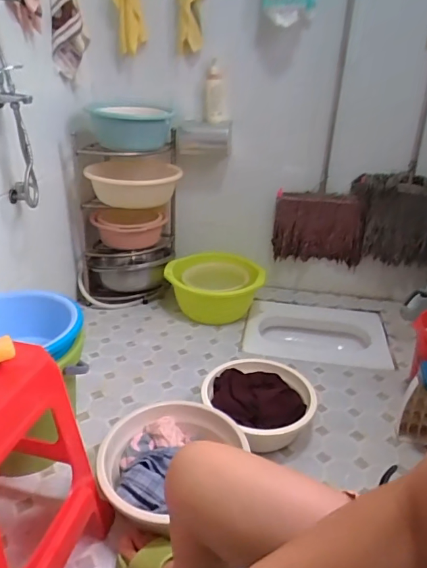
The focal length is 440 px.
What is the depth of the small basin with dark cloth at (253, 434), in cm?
128.8
